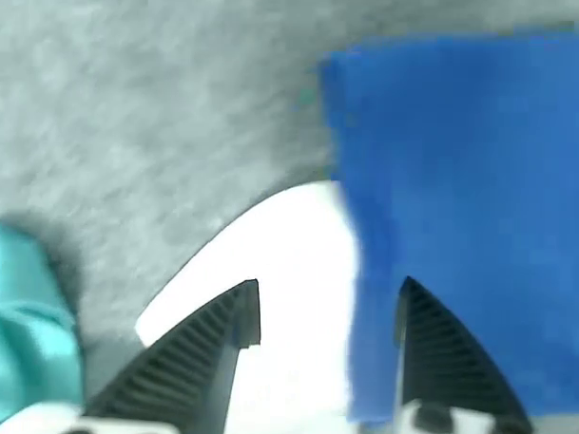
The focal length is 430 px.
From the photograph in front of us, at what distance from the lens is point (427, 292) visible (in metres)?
0.12

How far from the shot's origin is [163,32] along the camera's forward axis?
144 mm

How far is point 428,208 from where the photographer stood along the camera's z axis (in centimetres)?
16.5

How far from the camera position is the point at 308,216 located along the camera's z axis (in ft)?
0.53

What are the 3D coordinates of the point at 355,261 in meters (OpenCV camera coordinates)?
(0.026, 0.018, 0.170)

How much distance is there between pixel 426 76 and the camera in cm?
14.9

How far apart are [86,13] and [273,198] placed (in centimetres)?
8.8

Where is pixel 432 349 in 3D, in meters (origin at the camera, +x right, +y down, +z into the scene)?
(0.032, 0.030, 0.096)

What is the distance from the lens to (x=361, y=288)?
174mm

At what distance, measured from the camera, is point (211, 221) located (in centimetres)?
16.7

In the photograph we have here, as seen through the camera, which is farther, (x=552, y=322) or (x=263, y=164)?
(x=552, y=322)

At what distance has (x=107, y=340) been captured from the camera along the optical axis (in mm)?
184

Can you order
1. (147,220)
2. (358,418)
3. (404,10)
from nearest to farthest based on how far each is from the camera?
1. (404,10)
2. (147,220)
3. (358,418)

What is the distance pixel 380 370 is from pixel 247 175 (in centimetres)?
10.4

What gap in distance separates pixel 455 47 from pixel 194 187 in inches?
4.09

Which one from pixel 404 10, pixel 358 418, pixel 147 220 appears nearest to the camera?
pixel 404 10

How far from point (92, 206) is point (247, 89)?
0.07m

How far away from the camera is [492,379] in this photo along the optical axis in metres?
0.09

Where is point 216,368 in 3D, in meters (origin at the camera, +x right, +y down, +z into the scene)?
(-0.016, 0.033, 0.094)

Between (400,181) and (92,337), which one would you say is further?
(92,337)

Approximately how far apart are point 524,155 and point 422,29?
5.9cm

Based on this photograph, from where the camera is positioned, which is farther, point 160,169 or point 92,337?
point 92,337

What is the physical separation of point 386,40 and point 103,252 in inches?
5.18
